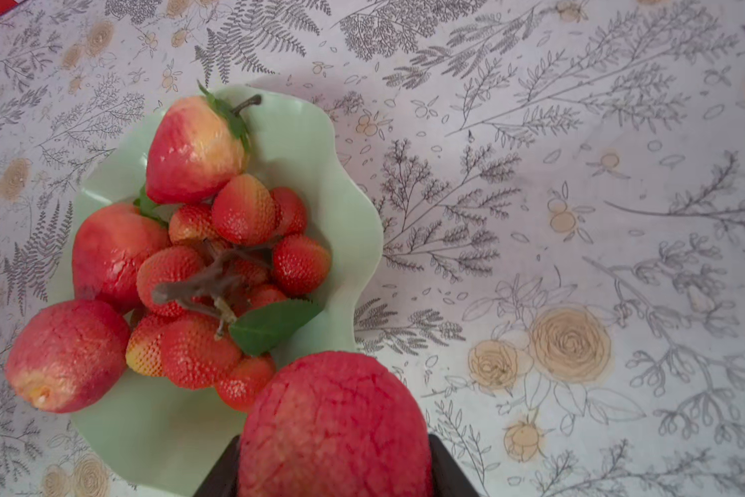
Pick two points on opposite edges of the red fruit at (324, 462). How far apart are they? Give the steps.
Physical size ≈ 4.4 cm
Opposite edges: (239, 462), (430, 462)
Apparent size = 430 - 239 = 191 px
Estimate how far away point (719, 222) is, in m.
0.177
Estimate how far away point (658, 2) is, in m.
0.206
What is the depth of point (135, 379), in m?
0.228
